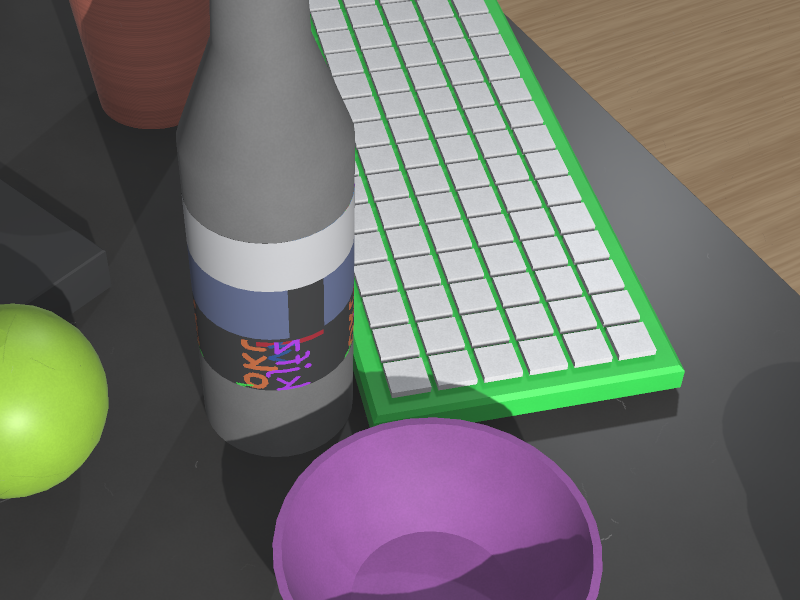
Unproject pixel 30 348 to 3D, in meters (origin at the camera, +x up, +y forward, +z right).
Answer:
(-0.017, 0.498, -0.131)

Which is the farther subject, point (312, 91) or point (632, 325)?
point (632, 325)

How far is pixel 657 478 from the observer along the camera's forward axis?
54.7 centimetres

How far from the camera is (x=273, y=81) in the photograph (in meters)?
0.435

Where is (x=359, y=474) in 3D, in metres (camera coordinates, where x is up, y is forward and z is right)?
(-0.064, 0.513, -0.015)

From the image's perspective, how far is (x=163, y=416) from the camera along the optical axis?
56.2 cm

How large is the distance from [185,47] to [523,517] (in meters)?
0.285

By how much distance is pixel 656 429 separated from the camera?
56.5cm

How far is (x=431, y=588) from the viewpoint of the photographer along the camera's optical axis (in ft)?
1.655

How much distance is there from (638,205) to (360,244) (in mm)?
140

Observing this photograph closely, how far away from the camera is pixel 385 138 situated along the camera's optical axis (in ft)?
2.171

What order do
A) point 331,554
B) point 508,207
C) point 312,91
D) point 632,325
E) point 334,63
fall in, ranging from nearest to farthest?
point 312,91
point 331,554
point 632,325
point 508,207
point 334,63

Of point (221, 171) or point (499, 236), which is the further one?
point (499, 236)

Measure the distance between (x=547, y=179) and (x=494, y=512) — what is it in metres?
0.187

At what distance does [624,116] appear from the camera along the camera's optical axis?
1754mm

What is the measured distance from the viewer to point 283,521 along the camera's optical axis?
48.2cm

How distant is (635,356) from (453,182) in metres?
0.126
